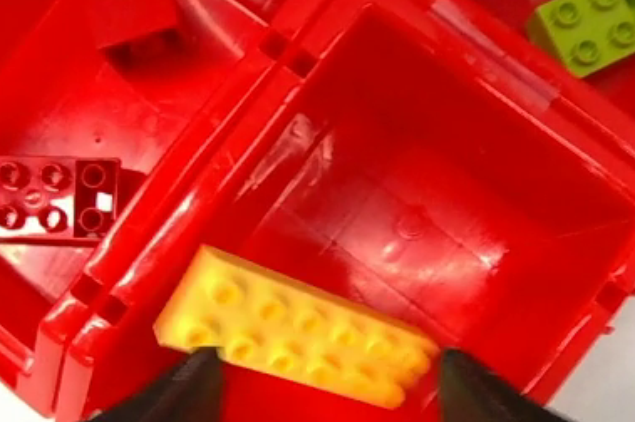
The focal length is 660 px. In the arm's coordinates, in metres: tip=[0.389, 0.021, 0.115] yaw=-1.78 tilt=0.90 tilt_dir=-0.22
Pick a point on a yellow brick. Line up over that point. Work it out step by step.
Yellow brick: pixel (272, 324)
Where the gripper would land: (328, 346)
Error right in the image ≈ -0.017 m
Error up in the image ≈ 0.008 m
Image right, in the arm's axes = (cos(yaw), sin(yaw)) = (cos(-1.78), sin(-1.78)) = (-0.208, -0.978)
Image up, in the arm's axes = (-sin(yaw), cos(yaw)) = (0.978, -0.208)
Move = error right × image right + error up × image up = -0.017 × (-0.208, -0.978) + 0.008 × (0.978, -0.208) = (0.011, 0.015) m
Target = tip + move = (0.389, 0.021) + (0.011, 0.015) = (0.400, 0.036) m
Distance to move = √(0.011² + 0.015²) = 0.019 m
Lined up before moving (within 0.02 m)? 0.019 < 0.02, so yes
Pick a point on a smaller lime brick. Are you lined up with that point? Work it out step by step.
Smaller lime brick: pixel (619, 14)
Where the gripper would land: (328, 346)
Error right in the image ≈ 0.109 m
Error up in the image ≈ 0.120 m
Image right, in the arm's axes = (cos(yaw), sin(yaw)) = (cos(-1.78), sin(-1.78)) = (-0.208, -0.978)
Image up, in the arm's axes = (-sin(yaw), cos(yaw)) = (0.978, -0.208)
Move = error right × image right + error up × image up = 0.109 × (-0.208, -0.978) + 0.120 × (0.978, -0.208) = (0.095, -0.132) m
Target = tip + move = (0.389, 0.021) + (0.095, -0.132) = (0.484, -0.111) m
Distance to move = √(0.095² + (-0.132)²) = 0.163 m
Lined up (within 0.02 m)? 0.163 ≥ 0.02, so no
